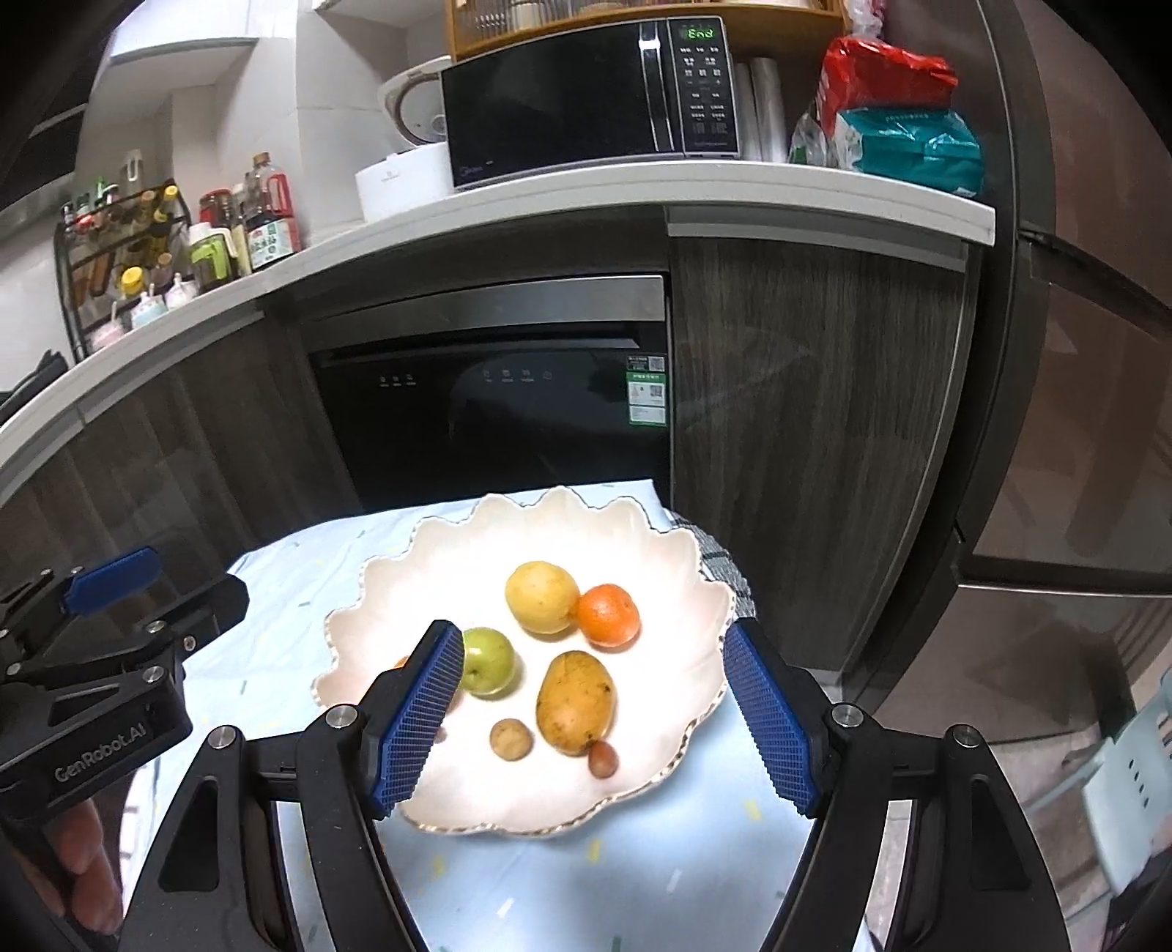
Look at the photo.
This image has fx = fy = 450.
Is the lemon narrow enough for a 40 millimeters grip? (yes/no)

No

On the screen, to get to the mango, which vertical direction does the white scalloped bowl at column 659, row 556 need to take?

Down

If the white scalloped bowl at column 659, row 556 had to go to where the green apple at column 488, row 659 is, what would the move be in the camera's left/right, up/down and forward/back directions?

Left by 118 millimeters, down by 62 millimeters and back by 59 millimeters

